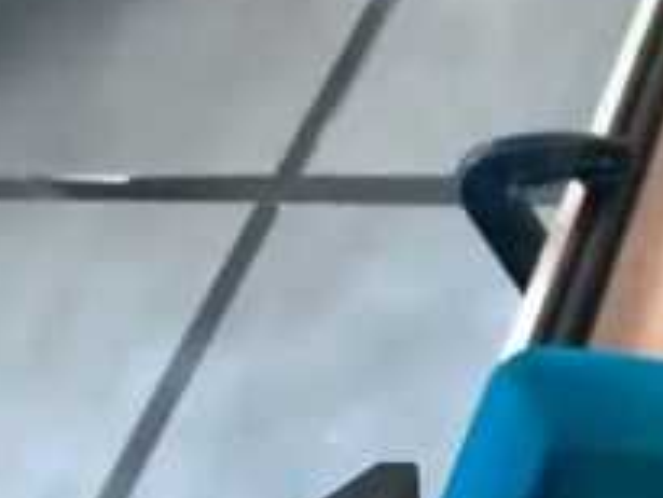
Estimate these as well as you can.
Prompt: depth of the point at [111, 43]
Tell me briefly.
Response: Along the camera's viewing axis, the point at [111, 43] is 3076 mm out.

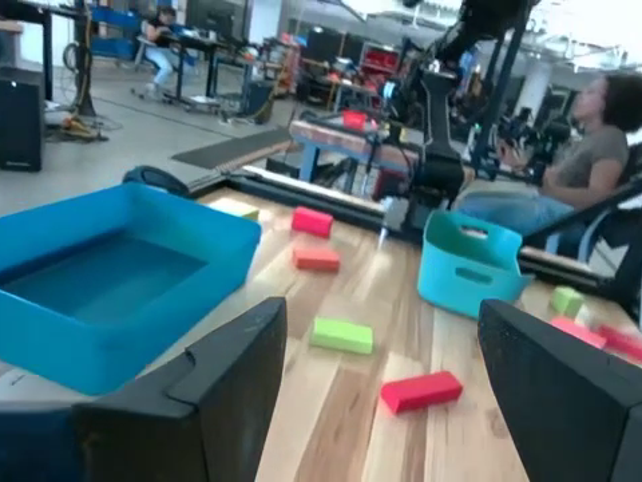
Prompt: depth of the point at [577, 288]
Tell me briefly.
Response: Along the camera's viewing axis, the point at [577, 288] is 708 mm out.

